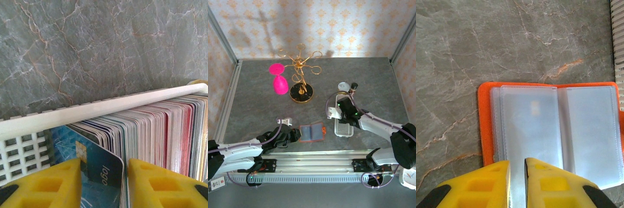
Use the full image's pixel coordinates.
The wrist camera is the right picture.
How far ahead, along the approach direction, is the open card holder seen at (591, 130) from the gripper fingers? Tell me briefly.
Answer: Around 6.1 cm to go.
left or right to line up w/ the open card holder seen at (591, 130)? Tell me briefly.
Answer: Hmm, right.
